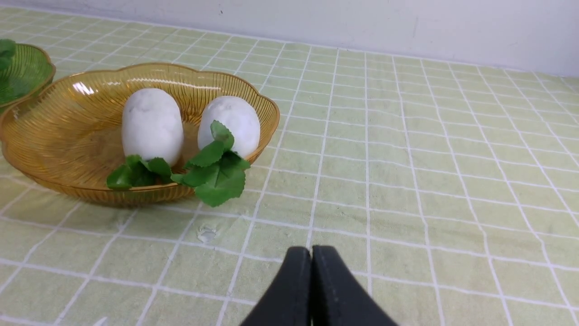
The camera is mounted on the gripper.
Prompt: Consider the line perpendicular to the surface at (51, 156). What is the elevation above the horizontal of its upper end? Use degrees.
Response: 72

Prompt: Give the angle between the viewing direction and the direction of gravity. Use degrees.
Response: 56

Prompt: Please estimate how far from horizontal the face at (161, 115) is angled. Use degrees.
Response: 16

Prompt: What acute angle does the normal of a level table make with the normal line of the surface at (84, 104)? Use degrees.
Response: 54

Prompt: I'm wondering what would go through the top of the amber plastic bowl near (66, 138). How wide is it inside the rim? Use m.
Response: 0.238

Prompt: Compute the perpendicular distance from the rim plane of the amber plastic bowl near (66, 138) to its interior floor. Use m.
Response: 0.038

